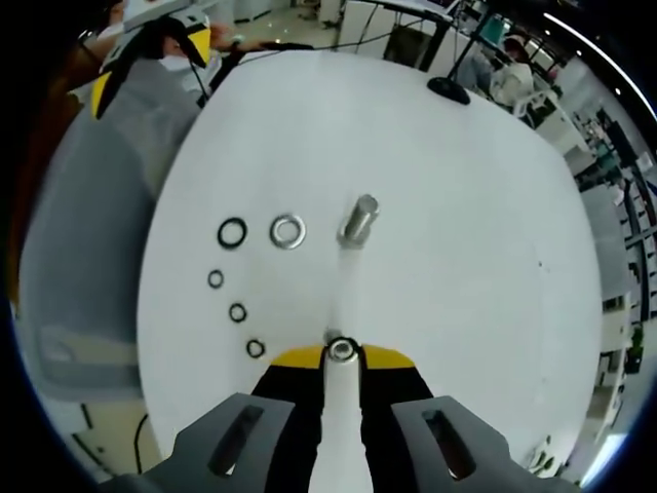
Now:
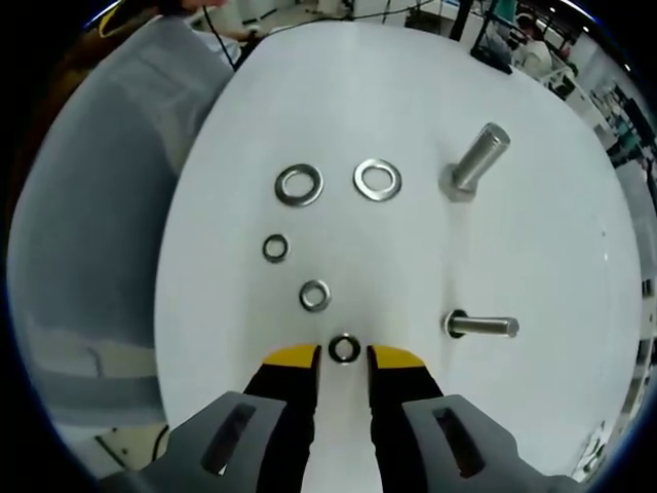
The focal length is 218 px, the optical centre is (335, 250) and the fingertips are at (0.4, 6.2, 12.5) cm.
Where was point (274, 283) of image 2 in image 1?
[215, 303]
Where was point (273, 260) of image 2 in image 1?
[214, 287]
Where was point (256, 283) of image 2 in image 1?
[204, 302]
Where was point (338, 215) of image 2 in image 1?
[258, 257]
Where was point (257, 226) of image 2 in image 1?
[205, 261]
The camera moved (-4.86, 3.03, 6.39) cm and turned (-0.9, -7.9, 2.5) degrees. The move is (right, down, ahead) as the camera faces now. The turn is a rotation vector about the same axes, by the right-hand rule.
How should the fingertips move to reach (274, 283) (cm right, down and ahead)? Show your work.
Match in image 1: (215, 303)
Lens distortion: too large to triangulate
Depth: about 13.3 cm
Right of the camera: about -3.9 cm
Down from the camera: about 2.1 cm
Offset = (right, down, depth) - fingertips = (-3.9, 2.1, 13.3) - (0.4, 6.2, 12.5) = (-4.3, -4.1, 0.8) cm
Between the fingers? no
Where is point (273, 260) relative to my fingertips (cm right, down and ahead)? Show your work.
Match in image 1: (214, 287)
Lens distortion: too large to triangulate
Depth: about 13.7 cm
Right of the camera = (x - centre x) * depth / focal length = (273 - 335) * 13.7 / 218 = -3.9 cm
Down from the camera = (y - centre y) * depth / focal length = (260 - 250) * 13.7 / 218 = 0.6 cm
Offset = (right, down, depth) - fingertips = (-3.9, 0.6, 13.7) - (0.4, 6.2, 12.5) = (-4.3, -5.6, 1.2) cm
Between the fingers? no
